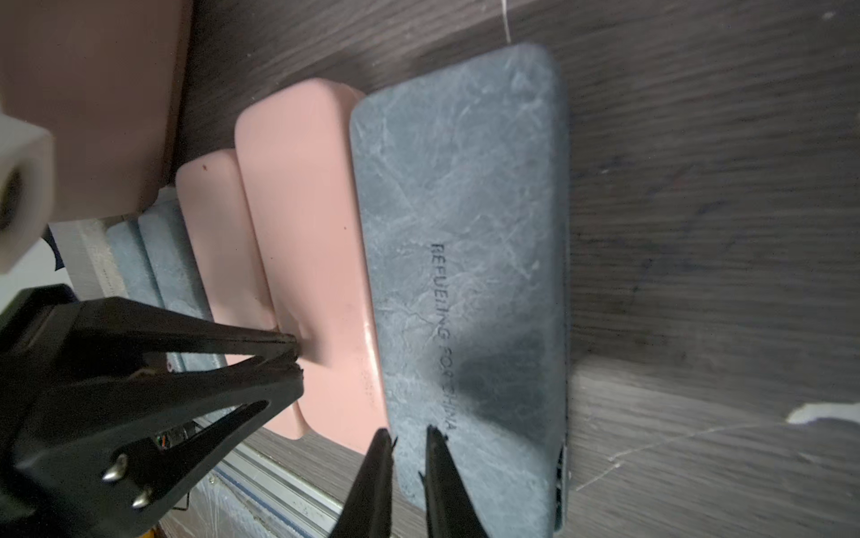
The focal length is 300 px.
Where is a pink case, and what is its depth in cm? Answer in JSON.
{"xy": [294, 129], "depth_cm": 11.6}
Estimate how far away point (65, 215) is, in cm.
17.9
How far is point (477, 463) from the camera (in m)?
0.108
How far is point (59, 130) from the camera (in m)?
0.152
